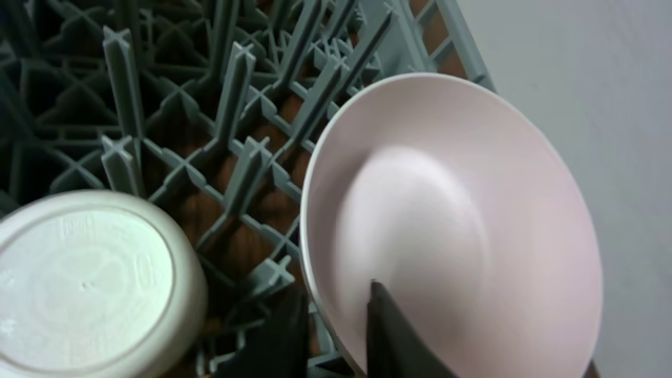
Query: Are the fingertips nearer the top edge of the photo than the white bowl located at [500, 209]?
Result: No.
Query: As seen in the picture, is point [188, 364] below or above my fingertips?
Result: Below.
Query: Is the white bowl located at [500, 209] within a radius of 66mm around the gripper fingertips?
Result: No.
